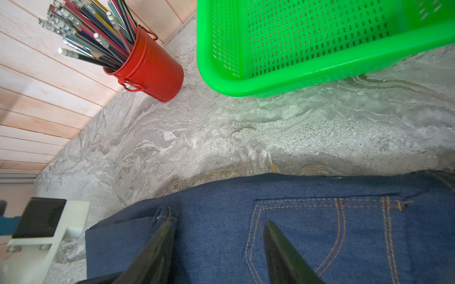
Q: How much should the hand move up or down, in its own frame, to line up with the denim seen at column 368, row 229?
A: down by 50 millimetres
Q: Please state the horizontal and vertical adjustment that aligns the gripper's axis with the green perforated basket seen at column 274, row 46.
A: right by 89 millimetres; up by 100 millimetres
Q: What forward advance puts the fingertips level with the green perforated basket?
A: 234 millimetres
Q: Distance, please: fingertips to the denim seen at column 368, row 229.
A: 156 millimetres
